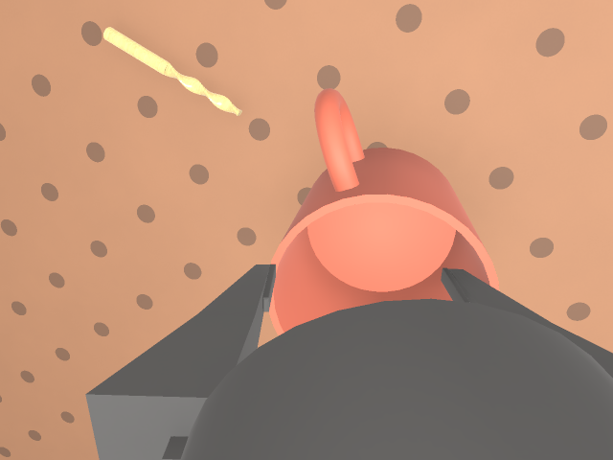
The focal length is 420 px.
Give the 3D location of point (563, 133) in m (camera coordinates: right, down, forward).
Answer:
(0.127, -0.047, 0.209)

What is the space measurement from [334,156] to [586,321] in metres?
0.19

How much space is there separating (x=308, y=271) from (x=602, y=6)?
183 mm

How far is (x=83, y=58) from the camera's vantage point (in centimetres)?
23.5

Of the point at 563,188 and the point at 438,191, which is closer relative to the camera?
the point at 438,191

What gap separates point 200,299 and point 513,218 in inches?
7.77

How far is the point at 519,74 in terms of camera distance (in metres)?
0.20

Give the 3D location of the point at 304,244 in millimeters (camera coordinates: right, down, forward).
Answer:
(-1, 8, 234)

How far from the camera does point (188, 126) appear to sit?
240 millimetres

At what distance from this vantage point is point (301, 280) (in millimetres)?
215

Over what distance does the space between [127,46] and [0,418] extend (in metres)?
0.34

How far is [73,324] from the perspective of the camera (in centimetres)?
31.0

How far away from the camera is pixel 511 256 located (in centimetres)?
23.6

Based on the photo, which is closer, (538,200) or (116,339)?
(538,200)

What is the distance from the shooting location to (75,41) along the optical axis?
0.23m

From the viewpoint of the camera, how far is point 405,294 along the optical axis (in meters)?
0.24

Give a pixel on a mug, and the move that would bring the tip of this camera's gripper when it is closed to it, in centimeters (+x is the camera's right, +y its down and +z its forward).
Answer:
(370, 234), offset (1.7, -1.3, 8.2)

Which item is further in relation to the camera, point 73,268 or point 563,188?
point 73,268
